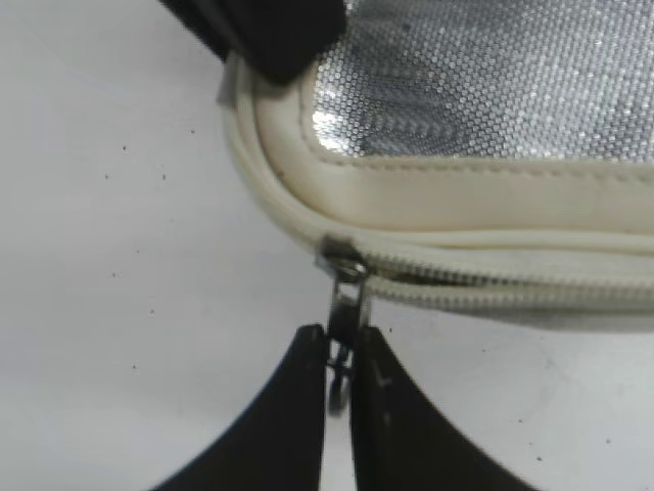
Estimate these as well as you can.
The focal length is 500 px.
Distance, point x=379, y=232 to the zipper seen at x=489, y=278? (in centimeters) 2.2 cm
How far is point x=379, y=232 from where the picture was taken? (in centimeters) I'd say 9.7 cm.
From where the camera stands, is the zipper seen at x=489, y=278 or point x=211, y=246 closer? The closer one is the zipper seen at x=489, y=278.
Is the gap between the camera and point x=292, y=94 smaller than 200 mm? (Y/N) Y
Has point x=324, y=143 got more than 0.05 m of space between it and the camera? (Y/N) Y
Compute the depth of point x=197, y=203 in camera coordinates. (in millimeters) 268 mm or so.
